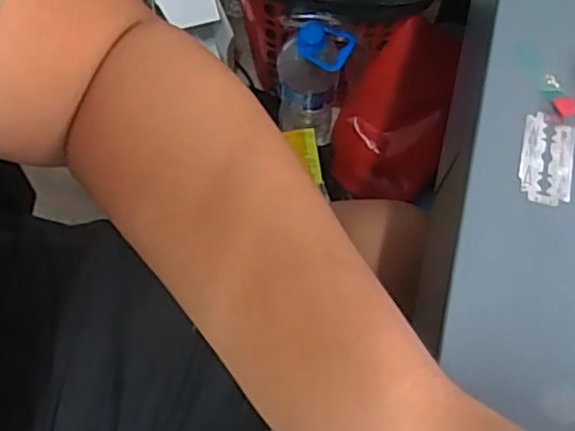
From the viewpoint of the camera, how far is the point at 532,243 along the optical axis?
0.25m

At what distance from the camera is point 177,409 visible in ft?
1.50

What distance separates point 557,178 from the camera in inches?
9.97

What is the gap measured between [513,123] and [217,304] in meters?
0.14

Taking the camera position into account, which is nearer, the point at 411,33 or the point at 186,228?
the point at 186,228

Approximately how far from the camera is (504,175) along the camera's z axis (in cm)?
25.5

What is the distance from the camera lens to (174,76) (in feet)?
0.90

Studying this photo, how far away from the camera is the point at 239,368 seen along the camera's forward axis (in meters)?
0.23

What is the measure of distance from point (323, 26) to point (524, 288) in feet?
1.94

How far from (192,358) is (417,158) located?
539mm

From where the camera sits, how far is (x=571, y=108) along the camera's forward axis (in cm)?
26.0

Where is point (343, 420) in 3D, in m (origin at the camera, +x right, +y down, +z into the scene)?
(0.016, 0.053, 0.171)

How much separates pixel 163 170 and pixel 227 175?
3.1cm

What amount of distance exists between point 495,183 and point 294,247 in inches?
3.78

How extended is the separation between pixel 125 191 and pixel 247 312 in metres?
0.09

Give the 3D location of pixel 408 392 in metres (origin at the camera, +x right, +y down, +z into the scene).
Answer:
(0.033, 0.046, 0.168)

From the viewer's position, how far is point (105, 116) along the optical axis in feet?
0.91

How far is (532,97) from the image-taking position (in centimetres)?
26.4

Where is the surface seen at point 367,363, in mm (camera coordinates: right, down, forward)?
(23, 40, 178)
